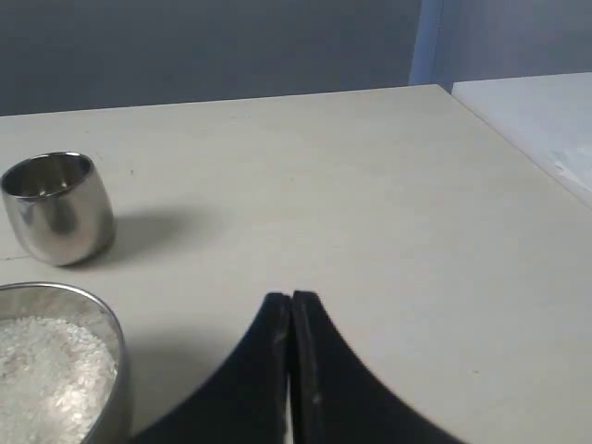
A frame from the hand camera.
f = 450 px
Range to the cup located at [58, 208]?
34.0 centimeters
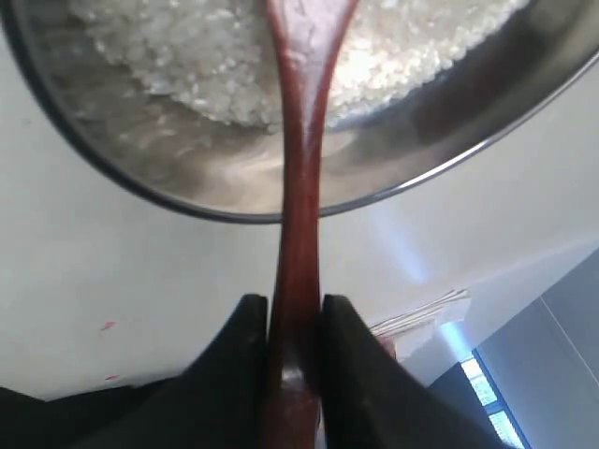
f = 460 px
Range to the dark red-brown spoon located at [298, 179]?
10.0 centimeters
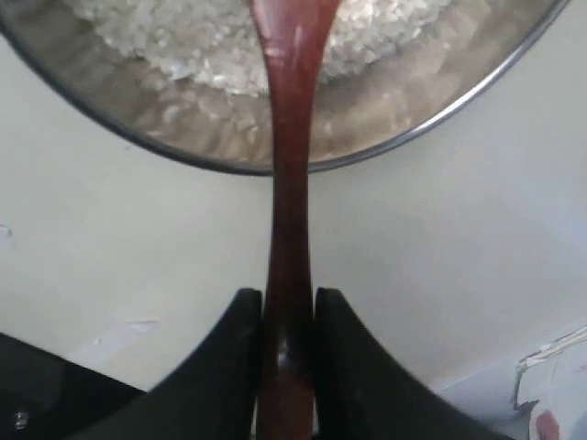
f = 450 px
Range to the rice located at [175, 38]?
11.8 centimeters
